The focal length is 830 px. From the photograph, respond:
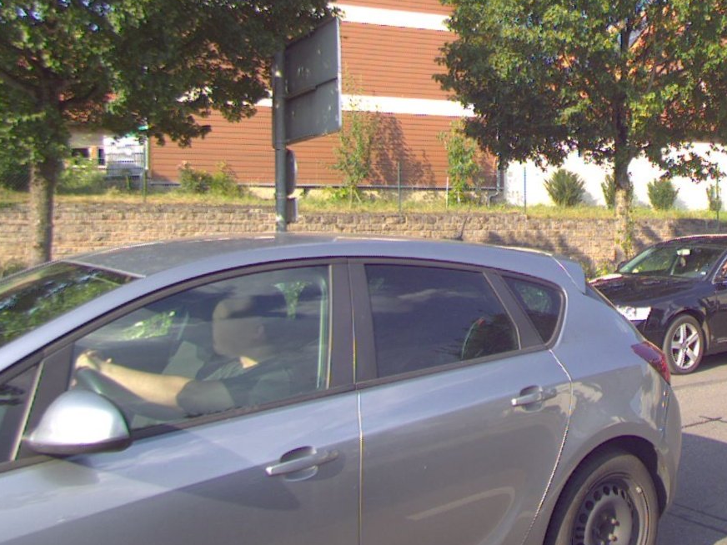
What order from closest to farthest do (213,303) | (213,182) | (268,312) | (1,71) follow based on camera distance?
(213,303), (268,312), (1,71), (213,182)

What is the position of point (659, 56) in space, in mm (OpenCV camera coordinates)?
(5159, -3642, 13700)

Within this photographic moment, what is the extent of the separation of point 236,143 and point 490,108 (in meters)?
10.9

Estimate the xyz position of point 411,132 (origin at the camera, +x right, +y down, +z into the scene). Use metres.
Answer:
(1.46, -4.07, 24.97)

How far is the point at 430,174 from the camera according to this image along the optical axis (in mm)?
25147

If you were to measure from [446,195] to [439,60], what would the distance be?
9.90 meters

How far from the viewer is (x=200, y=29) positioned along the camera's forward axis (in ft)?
34.9

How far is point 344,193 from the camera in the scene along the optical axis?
24165 mm

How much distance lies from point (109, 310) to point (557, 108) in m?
12.2

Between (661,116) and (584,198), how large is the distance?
11839 mm

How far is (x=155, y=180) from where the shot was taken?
23359 millimetres

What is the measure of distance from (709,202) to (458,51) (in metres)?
16.9

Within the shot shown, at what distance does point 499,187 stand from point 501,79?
41.6 ft

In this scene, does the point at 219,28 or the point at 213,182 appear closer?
the point at 219,28

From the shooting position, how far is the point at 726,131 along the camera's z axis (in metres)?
14.8

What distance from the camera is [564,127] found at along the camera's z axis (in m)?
14.2

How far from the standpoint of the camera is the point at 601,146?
17274 millimetres

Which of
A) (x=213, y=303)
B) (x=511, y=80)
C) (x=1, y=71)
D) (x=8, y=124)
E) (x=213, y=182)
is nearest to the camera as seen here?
(x=213, y=303)

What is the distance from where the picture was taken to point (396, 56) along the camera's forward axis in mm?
24809

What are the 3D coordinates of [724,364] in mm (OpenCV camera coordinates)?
(4021, 1007, 8776)

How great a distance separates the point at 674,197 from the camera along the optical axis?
26.5 metres

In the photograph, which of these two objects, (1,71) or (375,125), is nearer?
(1,71)

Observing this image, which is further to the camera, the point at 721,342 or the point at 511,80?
the point at 511,80
